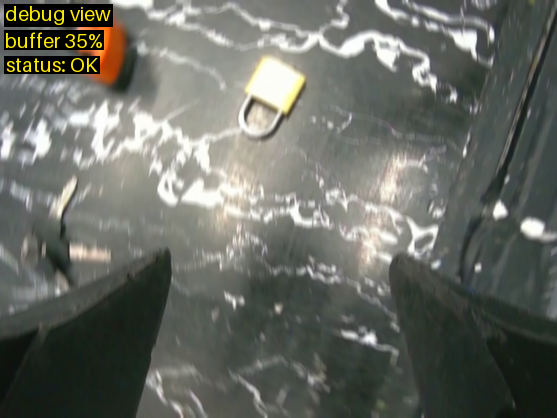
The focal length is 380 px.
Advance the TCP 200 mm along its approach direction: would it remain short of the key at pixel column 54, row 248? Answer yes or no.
No.
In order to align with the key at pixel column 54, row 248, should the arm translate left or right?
Left!
